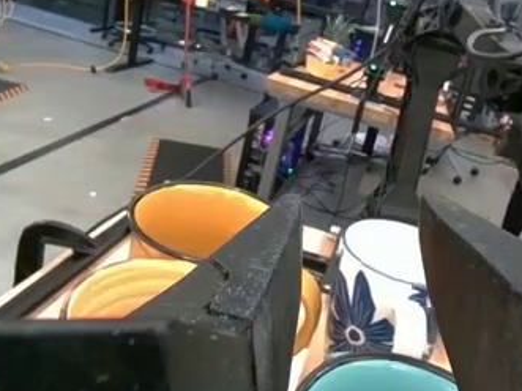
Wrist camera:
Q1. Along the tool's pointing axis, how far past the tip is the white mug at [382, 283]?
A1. The white mug at [382, 283]: 18 centimeters.

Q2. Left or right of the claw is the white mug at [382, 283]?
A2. Confirmed: right.

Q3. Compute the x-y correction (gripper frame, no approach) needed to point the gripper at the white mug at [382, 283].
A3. You'd move 3 centimeters right and 15 centimeters down.

